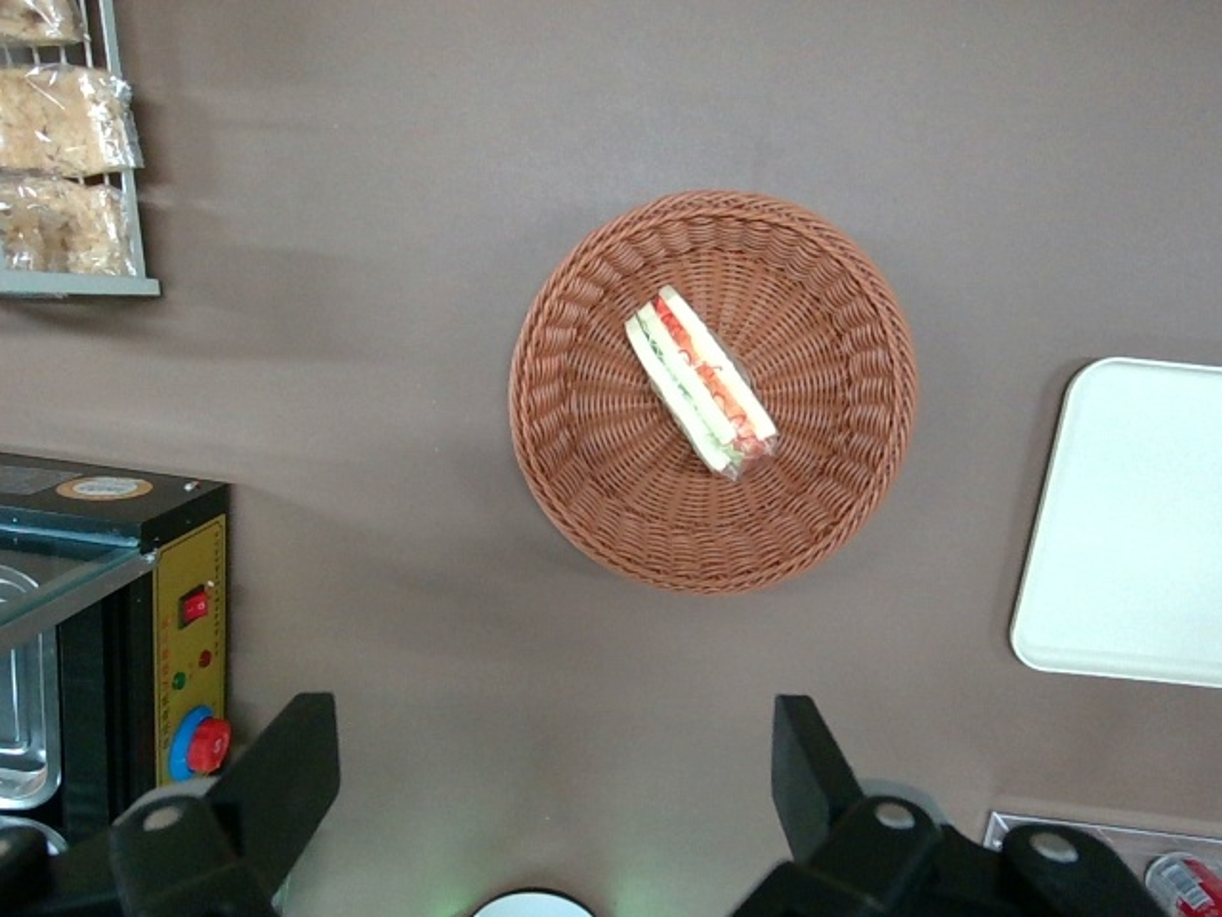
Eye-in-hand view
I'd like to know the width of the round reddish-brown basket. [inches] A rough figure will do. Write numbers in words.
Eleven inches.

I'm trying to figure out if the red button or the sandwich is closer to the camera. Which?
The sandwich.

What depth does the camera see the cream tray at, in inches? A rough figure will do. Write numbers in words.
Twenty-four inches.

